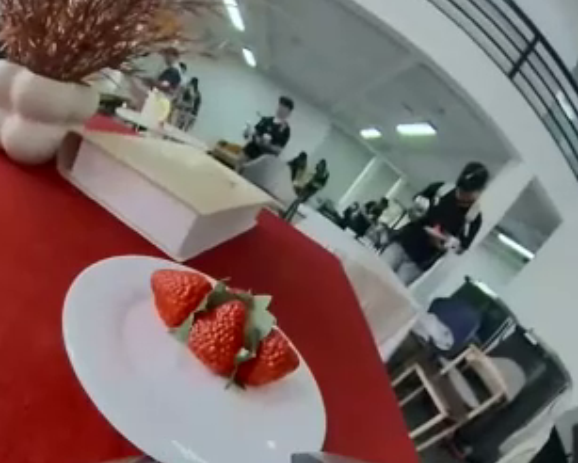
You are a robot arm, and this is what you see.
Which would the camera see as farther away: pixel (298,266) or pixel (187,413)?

Pixel (298,266)

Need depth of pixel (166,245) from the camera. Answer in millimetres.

210 millimetres

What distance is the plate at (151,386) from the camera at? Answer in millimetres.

100 millimetres

